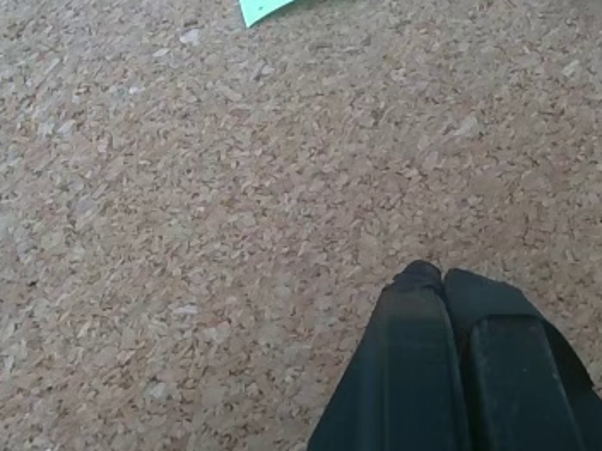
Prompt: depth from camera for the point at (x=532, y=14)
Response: 0.136 m

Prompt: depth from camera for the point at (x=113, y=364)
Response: 0.109 m

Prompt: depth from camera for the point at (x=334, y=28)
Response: 0.142 m

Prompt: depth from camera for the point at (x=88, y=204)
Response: 0.126 m

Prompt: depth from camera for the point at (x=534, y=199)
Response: 0.113 m

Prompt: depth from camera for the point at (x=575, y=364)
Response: 0.072 m

